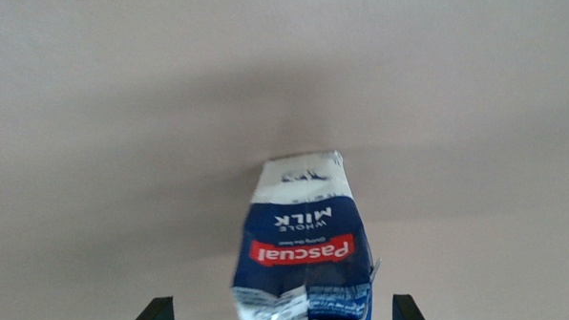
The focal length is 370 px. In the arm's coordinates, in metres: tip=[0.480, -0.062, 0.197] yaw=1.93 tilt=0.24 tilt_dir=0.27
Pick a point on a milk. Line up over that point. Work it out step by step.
Milk: pixel (304, 262)
Going straight down, the gripper lands at: (283, 301)
Offset right in the picture ≈ 0.009 m
Offset up in the picture ≈ 0.012 m
Picture right, in the arm's axes = (cos(yaw), sin(yaw)) = (cos(1.93), sin(1.93)) = (-0.352, 0.936)
Picture up, in the arm's axes = (-sin(yaw), cos(yaw)) = (-0.936, -0.352)
Move = offset right × picture right + offset up × picture up = 0.009 × (-0.352, 0.936) + 0.012 × (-0.936, -0.352) = (-0.014, 0.004) m
New position = tip + move = (0.480, -0.062) + (-0.014, 0.004) = (0.466, -0.058) m
Length of the move = √((-0.014)² + 0.004²) = 0.015 m
Already lined up (within 0.02 m)? 0.015 < 0.02, so yes
